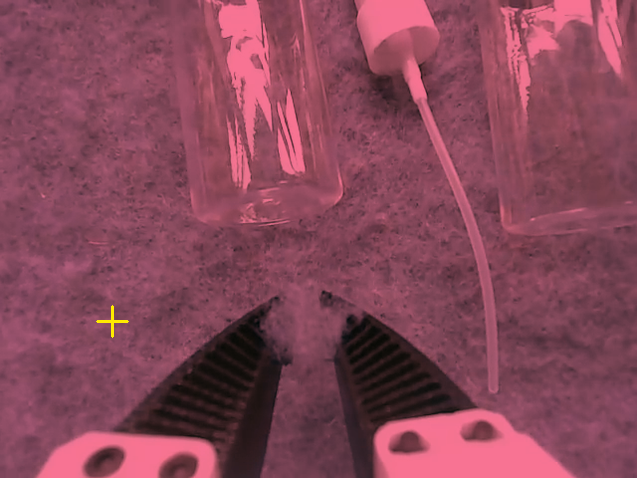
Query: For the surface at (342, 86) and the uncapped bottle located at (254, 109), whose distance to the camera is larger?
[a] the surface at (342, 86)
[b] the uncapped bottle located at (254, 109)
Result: [a] the surface at (342, 86)
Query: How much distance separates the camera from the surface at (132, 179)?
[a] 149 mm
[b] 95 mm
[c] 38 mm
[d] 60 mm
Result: [a] 149 mm
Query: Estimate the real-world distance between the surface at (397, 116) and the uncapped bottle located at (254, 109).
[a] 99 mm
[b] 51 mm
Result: [b] 51 mm
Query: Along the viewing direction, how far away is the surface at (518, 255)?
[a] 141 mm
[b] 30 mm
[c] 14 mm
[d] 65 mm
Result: [a] 141 mm
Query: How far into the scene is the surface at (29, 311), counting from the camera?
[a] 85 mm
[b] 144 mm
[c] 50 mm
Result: [b] 144 mm
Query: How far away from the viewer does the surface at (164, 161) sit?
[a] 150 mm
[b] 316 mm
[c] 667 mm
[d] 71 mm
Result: [a] 150 mm
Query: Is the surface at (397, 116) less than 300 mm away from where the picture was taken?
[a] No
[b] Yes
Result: [b] Yes
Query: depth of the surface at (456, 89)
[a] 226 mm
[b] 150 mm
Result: [b] 150 mm
